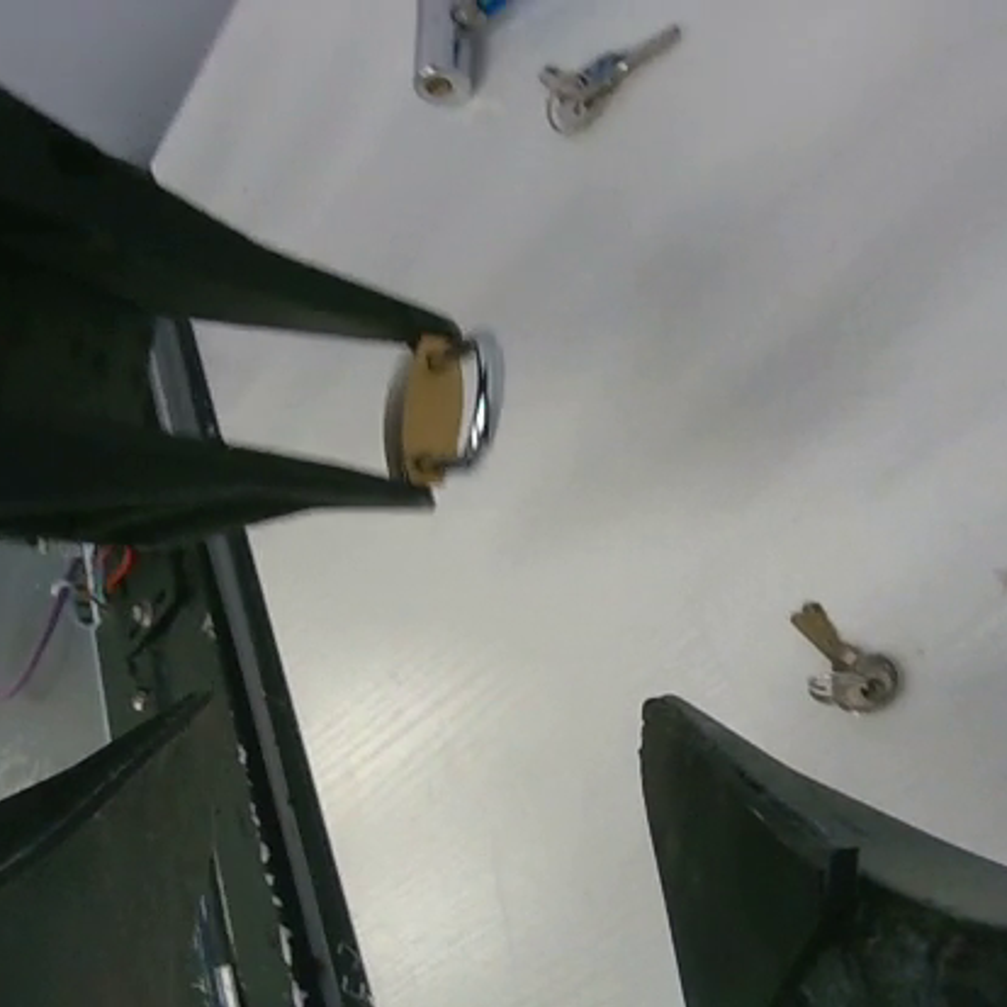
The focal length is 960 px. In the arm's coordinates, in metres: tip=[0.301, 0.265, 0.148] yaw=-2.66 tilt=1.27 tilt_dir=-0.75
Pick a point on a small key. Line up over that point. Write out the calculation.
Small key: at (577, 91)
Going straight down, the gripper lands at: (843, 757)
Offset right in the image: about -0.068 m
Offset up in the image: about 0.241 m
Image right, in the arm's axes = (cos(yaw), sin(yaw)) = (cos(-2.66), sin(-2.66)) = (-0.886, -0.463)
Image up, in the arm's axes = (-sin(yaw), cos(yaw)) = (0.463, -0.886)
Move = offset right * image right + offset up * image up = -0.068 * (-0.886, -0.463) + 0.241 * (0.463, -0.886) = (0.172, -0.182) m
New position = tip + move = (0.301, 0.265) + (0.172, -0.182) = (0.473, 0.083) m
Distance to move = sqrt(0.172^2 + (-0.182)^2) = 0.250 m
Lined up before moving (within 0.02 m)? 0.250 >= 0.02, so no
